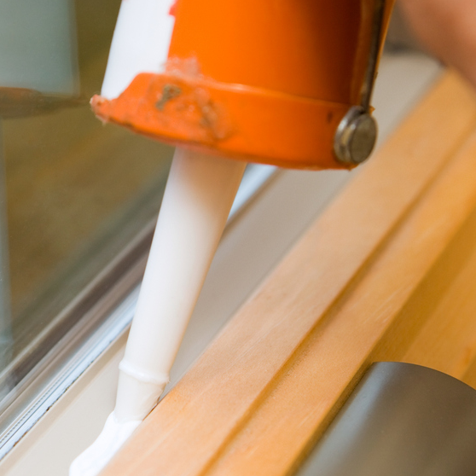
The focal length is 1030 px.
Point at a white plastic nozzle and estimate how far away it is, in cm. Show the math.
Pixel: (176, 274)
Edges: (129, 420), (211, 156)
Size in pixels = √((211 − 129)² + (420 − 156)²) = 276 px
Real size ≈ 7.5 cm
Distance = focal length × real size ÷ size in pixels = 1030 × 7.5 ÷ 276 = 28.0 cm
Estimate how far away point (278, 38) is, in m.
0.246
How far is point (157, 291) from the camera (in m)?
0.284
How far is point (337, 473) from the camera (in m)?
0.261
